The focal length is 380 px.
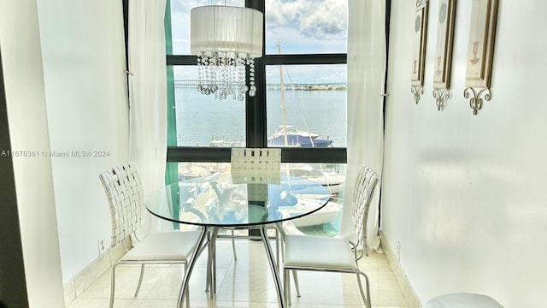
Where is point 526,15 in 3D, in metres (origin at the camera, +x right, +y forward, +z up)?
(0.81, 1.23, 0.44)

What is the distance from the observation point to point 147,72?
3.22 m

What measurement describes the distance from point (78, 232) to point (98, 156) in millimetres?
589

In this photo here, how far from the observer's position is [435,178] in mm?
2025

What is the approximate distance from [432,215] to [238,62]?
57.6 inches

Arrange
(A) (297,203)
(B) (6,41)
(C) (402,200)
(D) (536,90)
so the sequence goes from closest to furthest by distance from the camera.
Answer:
(D) (536,90) < (B) (6,41) < (A) (297,203) < (C) (402,200)

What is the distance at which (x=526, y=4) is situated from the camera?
1217mm

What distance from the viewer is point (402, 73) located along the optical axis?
276cm

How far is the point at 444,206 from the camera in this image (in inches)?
75.0

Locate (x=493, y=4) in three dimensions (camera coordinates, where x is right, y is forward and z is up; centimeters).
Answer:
(81, 140, 55)

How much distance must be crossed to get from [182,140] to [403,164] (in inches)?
77.8

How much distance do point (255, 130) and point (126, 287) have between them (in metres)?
1.63

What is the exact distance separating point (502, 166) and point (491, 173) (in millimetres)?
83

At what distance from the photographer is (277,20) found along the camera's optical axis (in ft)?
10.9

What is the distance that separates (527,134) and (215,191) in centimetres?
182

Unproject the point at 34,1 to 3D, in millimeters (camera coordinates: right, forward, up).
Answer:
(-951, 1523, 607)

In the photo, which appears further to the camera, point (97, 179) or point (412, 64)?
point (97, 179)

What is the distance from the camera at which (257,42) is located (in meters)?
2.36

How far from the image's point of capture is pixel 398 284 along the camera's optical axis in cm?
276

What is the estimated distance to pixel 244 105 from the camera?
345cm

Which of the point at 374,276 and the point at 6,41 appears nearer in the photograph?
the point at 6,41

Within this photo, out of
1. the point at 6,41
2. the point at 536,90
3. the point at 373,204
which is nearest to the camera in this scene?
the point at 536,90

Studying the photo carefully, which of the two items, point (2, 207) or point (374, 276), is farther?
point (374, 276)
